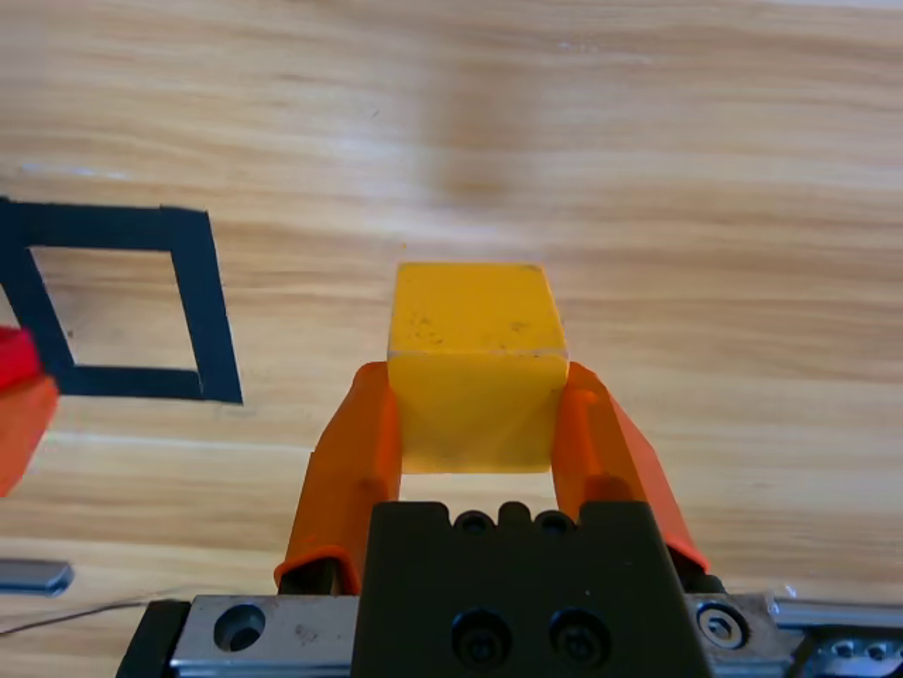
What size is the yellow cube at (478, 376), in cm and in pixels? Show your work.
Physical size: about 5.5 cm
Edge pixels: (478, 264), (478, 471)
Size in pixels = 471 - 264 = 207 px
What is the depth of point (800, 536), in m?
0.330
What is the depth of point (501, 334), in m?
0.130
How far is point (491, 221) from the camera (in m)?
0.226
